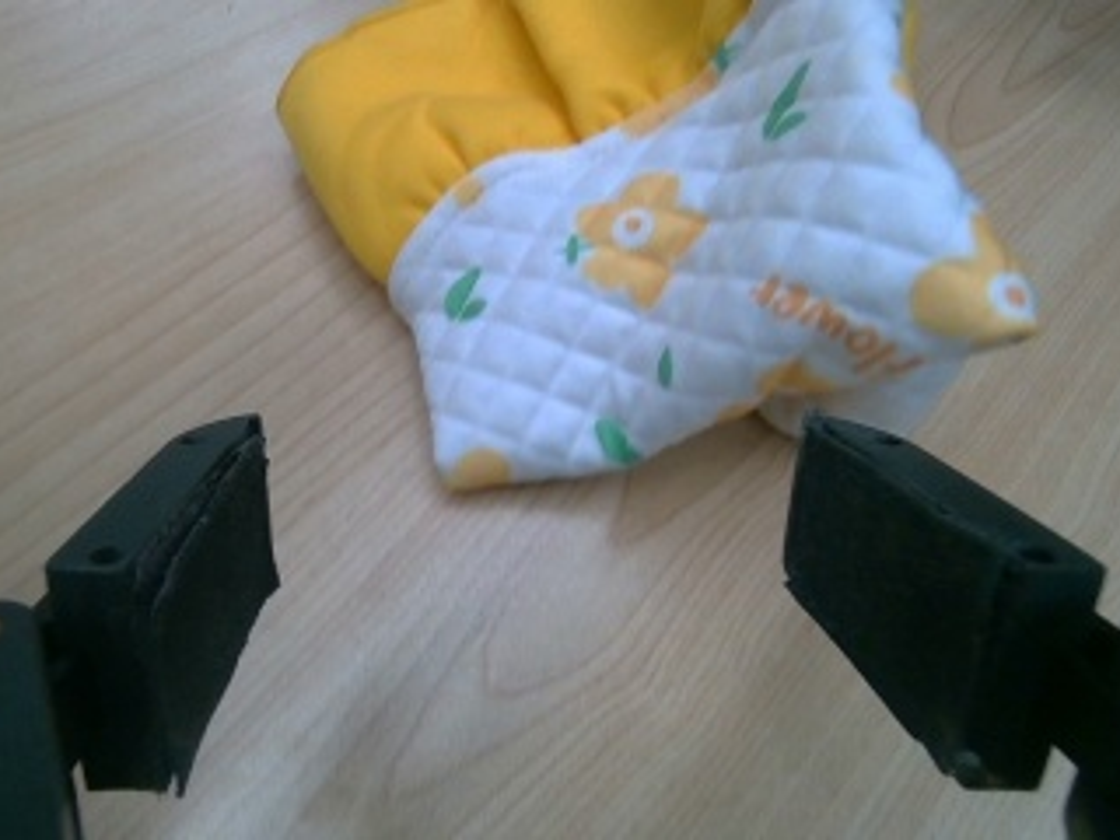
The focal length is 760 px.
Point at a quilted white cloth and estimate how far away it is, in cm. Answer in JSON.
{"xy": [677, 274], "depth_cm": 15.2}
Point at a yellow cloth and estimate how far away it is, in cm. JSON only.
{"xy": [460, 82], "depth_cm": 20.2}
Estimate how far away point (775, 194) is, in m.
0.137
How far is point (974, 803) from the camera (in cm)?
14.2
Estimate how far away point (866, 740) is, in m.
0.149
